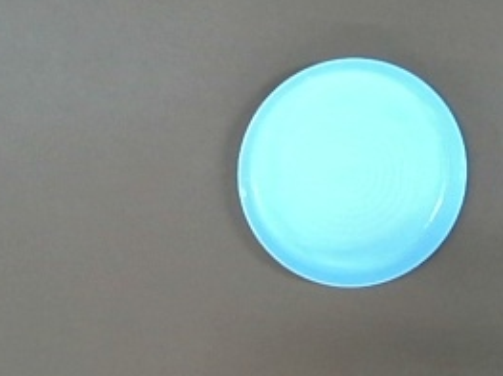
the light blue plate span across	18.5 cm
lens-to-light blue plate distance	61.2 cm
